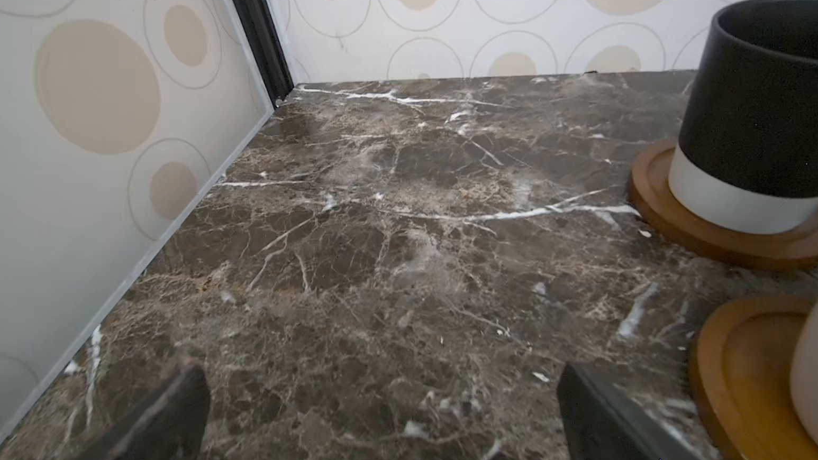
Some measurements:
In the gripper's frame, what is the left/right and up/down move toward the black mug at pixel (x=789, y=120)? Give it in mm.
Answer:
You'd move 191 mm right and 38 mm up.
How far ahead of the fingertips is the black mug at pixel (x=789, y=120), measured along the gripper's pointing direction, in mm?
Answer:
About 97 mm, forward only.
